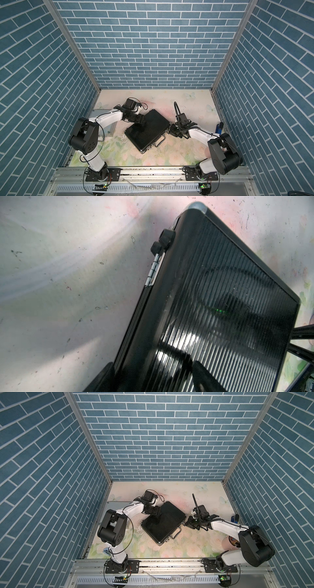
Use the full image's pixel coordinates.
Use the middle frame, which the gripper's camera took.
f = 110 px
> Relative to my fingertips, how far to the side is the ribbed lid at (x=229, y=306)? No need to be exact.
3 inches right
> How should the TCP move vertically in its camera image, up or down, to point straight at the ribbed lid at (x=229, y=306)?
up
> Suppose you drive the end effector forward by 0.6 inches. Would you still come up short of the ribbed lid at (x=229, y=306)? True or false?
true
